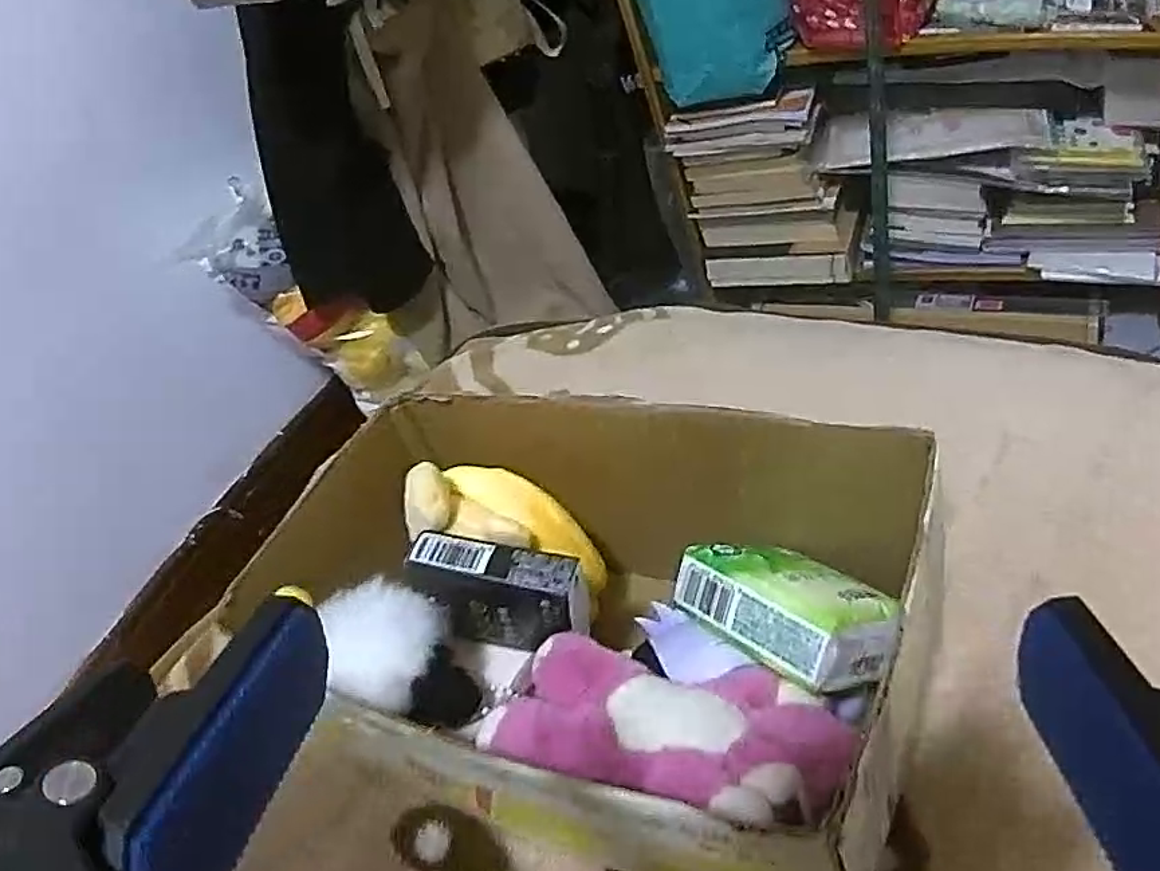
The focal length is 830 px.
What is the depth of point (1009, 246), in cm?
102.6
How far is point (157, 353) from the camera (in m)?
1.031
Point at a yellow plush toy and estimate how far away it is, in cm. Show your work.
Pixel: (502, 507)
Opposite edges: (404, 486), (597, 548)
Span in pixels = √((597 - 404)² + (548 - 486)²) = 203 px
True span ≈ 8.1 cm
Depth = focal length × true span / span in pixels = 830 × 8.1 / 203 = 33.1 cm
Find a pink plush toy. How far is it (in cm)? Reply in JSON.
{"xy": [747, 744], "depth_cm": 22.7}
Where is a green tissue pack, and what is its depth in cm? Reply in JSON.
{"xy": [799, 616], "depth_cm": 25.3}
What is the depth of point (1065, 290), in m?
1.037
